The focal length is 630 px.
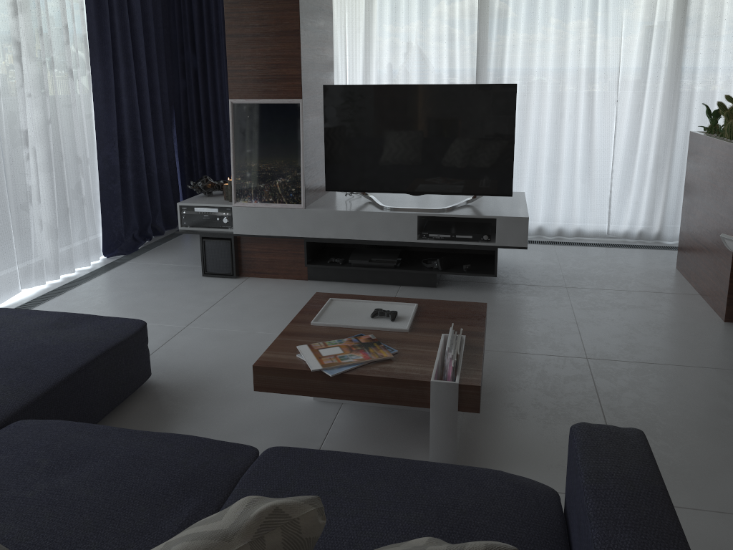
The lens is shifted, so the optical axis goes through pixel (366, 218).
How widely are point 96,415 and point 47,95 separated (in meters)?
2.49

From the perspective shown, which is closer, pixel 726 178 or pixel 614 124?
pixel 726 178

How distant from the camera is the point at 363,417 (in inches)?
100

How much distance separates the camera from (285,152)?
409 cm

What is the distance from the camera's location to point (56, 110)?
4.23 meters

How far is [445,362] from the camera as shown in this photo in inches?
89.0

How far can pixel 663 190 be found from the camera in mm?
5060

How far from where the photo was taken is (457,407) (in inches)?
83.2

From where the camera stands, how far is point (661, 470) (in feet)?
7.17

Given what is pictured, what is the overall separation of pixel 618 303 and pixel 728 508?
188 cm

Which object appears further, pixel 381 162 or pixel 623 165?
pixel 623 165

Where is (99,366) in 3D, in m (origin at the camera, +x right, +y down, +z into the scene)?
(-1.03, 0.57, 2.45)

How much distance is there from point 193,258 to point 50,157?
1.23 meters

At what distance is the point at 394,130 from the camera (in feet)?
13.4

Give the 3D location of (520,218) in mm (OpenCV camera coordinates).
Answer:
(934, 1, 3827)

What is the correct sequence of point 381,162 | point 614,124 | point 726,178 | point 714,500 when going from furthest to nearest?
point 614,124 → point 381,162 → point 726,178 → point 714,500

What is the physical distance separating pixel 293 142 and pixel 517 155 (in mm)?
2078

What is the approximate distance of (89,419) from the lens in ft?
7.86

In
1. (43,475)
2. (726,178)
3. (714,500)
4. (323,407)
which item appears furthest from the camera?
(726,178)

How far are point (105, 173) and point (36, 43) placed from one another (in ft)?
3.58

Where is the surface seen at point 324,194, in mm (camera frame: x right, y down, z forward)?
(-305, -175, 4600)

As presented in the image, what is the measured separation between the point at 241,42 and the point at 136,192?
6.09 feet

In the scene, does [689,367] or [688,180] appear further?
[688,180]
